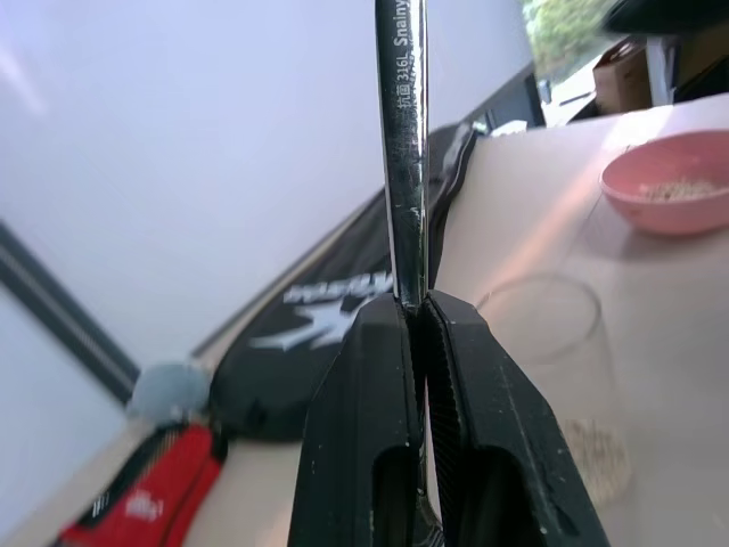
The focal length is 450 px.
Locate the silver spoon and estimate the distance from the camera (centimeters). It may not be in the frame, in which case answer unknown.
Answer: (401, 147), 9 cm
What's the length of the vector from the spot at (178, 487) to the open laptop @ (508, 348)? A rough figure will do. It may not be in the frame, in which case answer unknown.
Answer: unknown
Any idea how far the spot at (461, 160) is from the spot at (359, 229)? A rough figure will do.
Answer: 20 cm
